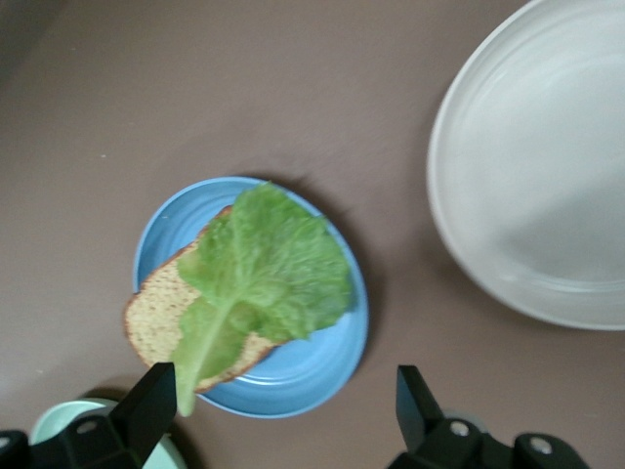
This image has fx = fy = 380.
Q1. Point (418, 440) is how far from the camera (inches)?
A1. 4.6 inches.

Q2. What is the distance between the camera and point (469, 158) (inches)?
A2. 9.2 inches.

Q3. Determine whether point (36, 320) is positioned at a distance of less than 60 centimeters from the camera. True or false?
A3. True.

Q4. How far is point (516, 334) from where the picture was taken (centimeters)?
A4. 26.1 centimeters.

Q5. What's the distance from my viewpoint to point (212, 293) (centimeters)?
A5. 27.0 centimeters.

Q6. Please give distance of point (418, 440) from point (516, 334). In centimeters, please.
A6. 18.1 centimeters.

